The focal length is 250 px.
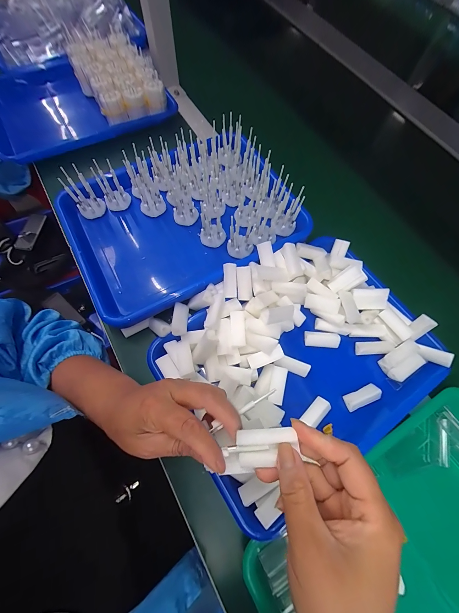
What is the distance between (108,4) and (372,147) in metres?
1.219

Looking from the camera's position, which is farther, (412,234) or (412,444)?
(412,234)

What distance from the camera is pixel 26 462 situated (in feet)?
0.570

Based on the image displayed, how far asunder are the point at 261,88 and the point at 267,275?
0.974 meters

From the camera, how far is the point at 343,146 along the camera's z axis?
125.7 centimetres

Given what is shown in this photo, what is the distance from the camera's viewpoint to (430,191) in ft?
4.550

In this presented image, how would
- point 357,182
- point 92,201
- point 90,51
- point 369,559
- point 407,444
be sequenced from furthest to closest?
point 357,182
point 90,51
point 92,201
point 407,444
point 369,559

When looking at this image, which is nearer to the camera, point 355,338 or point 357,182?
point 355,338

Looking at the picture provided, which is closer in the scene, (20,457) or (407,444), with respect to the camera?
(20,457)

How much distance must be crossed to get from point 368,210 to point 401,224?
0.226 m

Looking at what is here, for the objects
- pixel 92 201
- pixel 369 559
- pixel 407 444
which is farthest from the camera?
pixel 92 201

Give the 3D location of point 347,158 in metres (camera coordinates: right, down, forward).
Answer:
(0.610, -0.765, 1.297)

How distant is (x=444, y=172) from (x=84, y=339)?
5.853ft

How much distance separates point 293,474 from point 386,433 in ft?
0.642

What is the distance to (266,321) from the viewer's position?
1.001 ft

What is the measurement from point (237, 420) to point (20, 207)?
56.92 inches

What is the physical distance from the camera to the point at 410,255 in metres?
1.718

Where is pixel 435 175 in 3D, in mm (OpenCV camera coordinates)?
(1071, -678, 1302)

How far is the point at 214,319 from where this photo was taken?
318mm

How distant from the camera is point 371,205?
1.482 meters

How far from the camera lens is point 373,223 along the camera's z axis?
155.9 cm

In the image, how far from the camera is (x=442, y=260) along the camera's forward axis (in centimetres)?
167.4

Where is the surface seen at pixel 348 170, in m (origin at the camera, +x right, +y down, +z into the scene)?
(0.640, -0.732, 1.349)
